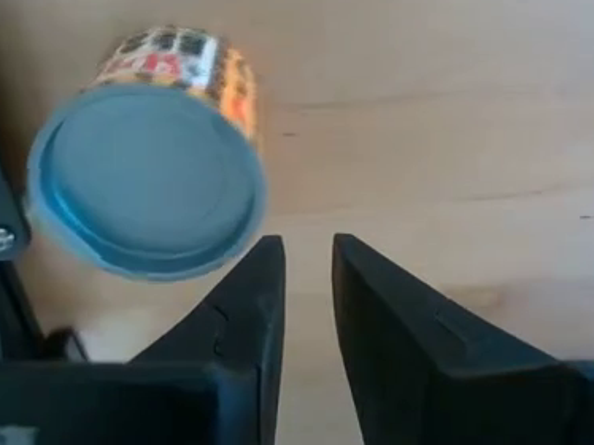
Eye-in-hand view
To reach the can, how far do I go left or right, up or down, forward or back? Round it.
left 0.04 m; up 0.01 m; forward 0.04 m
